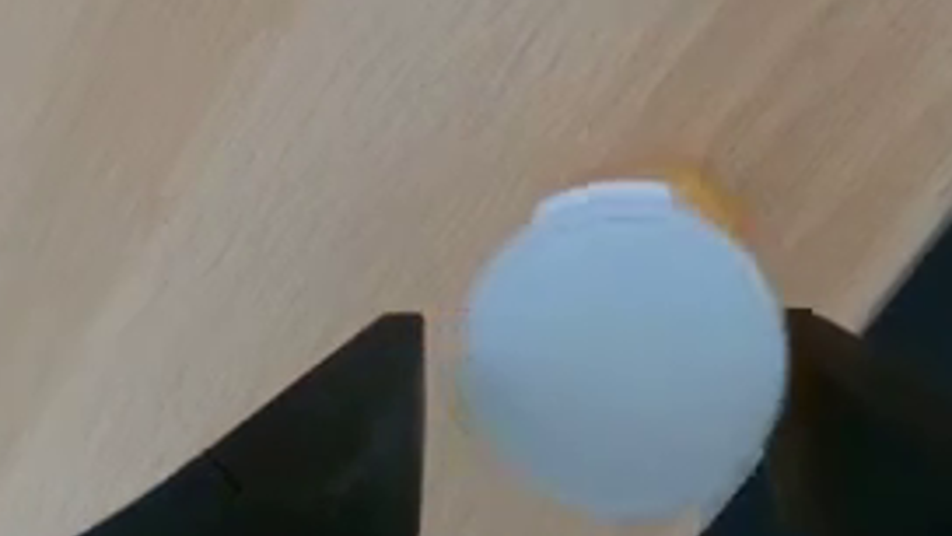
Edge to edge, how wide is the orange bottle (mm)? 25 mm.
